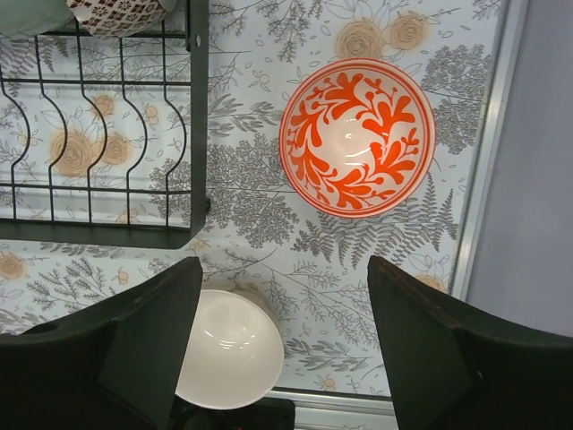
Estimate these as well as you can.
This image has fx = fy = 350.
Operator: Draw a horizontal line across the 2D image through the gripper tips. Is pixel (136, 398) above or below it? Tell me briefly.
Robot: In the 2D image, pixel (136, 398) is below the gripper tips.
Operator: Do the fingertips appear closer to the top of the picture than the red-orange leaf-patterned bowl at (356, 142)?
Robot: No.
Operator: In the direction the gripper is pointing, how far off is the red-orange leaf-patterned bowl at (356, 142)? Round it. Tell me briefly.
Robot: Roughly 6 inches ahead of the tips.
